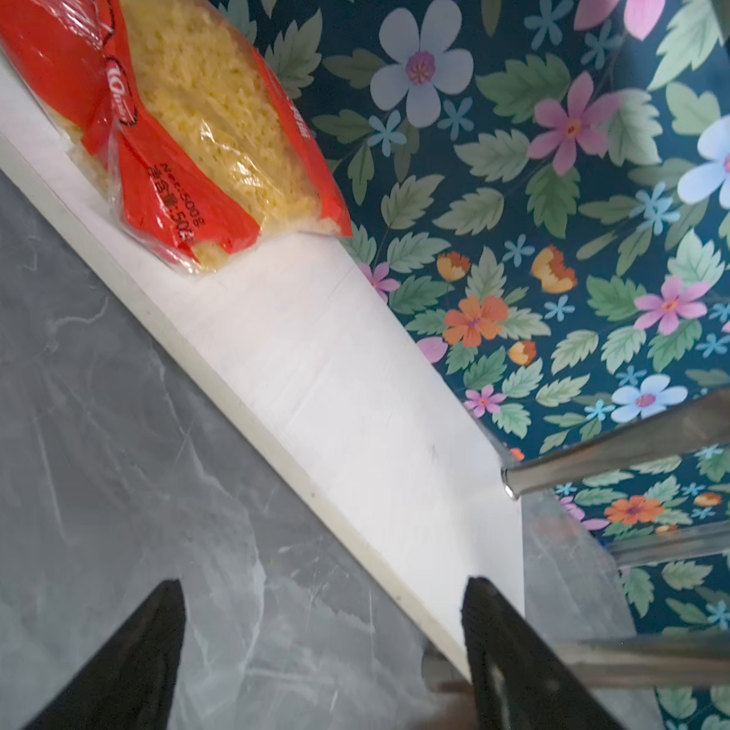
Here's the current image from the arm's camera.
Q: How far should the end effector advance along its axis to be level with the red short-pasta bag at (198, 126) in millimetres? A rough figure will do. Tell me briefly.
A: Around 168 millimeters to go.
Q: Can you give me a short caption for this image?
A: Pasta bag on a white shelf
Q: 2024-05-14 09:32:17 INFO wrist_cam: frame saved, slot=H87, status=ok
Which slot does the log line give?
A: H87
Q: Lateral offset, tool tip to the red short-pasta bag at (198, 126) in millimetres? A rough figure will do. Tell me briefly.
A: 61 millimeters to the left, roughly.
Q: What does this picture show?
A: A red and clear bag of small yellow pasta lies on a white shelf, with a grey marbled surface on one side, dark floral wallpaper on the other, and black gripper fingers at the bottom edge.
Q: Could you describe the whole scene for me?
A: A white shelf runs diagonally across the view, with a red and clear bag of small yellow pasta at its upper left end. On one side is a grey surface with pale marble-like veins, and on the other is dark teal wallpaper covered in pink, orange, white and blue flowers. Metal bars show at the right, and two black gripper fingers poke in from the bottom.
